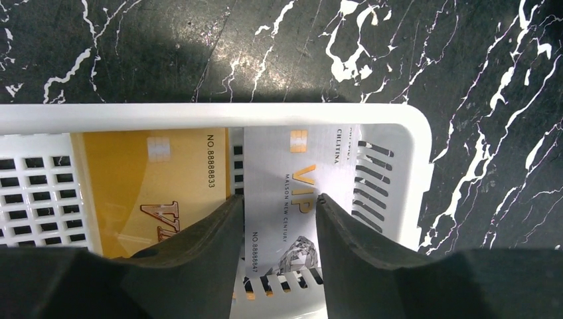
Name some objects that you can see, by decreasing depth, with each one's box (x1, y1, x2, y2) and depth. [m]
1. white plastic basket: [0, 104, 433, 319]; 0.124 m
2. gold card: [73, 128, 228, 258]; 0.123 m

